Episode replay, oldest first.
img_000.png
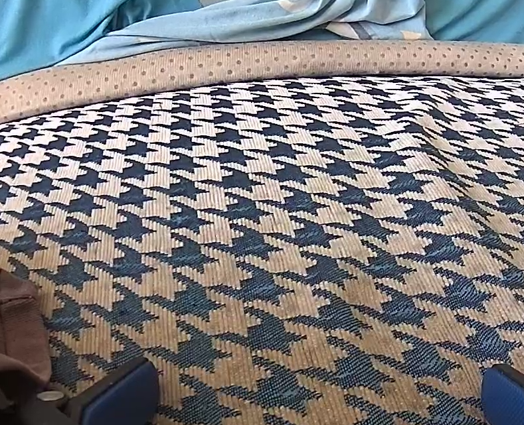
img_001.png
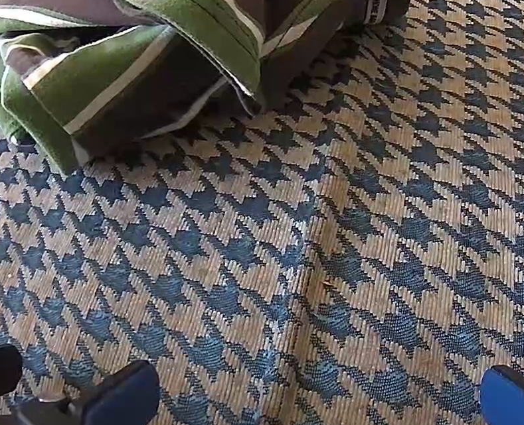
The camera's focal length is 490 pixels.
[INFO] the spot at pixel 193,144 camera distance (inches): 9.3
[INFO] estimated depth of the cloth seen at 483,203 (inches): 7.4
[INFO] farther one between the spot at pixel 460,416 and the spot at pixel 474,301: spot at pixel 474,301
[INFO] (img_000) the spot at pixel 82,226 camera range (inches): 8.2
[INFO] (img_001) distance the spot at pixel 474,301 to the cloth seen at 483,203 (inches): 1.8
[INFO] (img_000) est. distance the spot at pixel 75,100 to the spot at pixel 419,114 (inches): 8.8
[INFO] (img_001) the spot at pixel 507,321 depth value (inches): 6.3
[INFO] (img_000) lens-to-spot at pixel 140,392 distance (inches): 4.6
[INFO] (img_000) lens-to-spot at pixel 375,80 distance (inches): 13.1
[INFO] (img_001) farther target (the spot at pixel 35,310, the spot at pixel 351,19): spot at pixel 351,19
